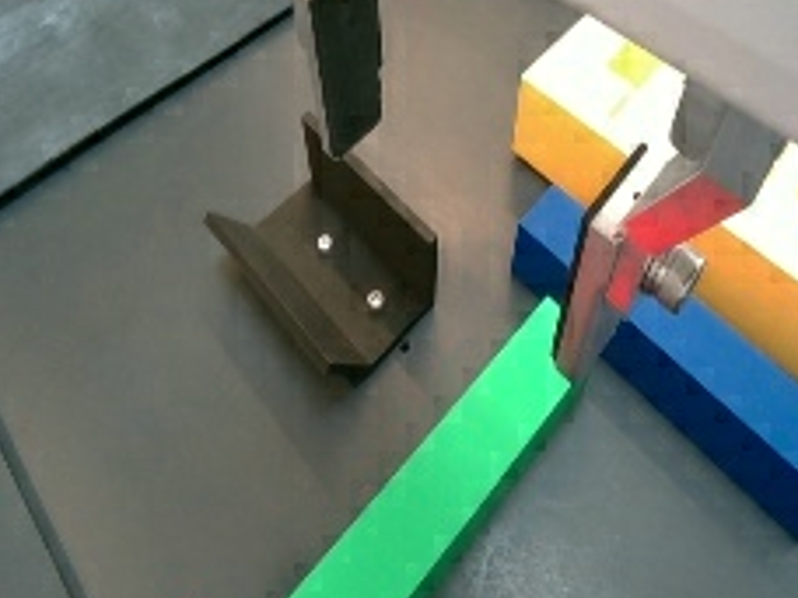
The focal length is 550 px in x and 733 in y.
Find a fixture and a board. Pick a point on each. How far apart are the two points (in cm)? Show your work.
Fixture: at (337, 271), depth ~ 35.9 cm
Board: at (600, 103), depth ~ 35.9 cm
Difference in the image plane ~ 19.2 cm
Depth difference = 35.9 - 35.9 = 0.0 cm
Straight-line distance = sqrt(difference in the image plane**2 + depth difference**2) = sqrt(19.2**2 + 0.0**2) = 19.2 cm
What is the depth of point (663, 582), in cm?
28.0
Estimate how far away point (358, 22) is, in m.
0.17
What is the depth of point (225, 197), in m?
0.40
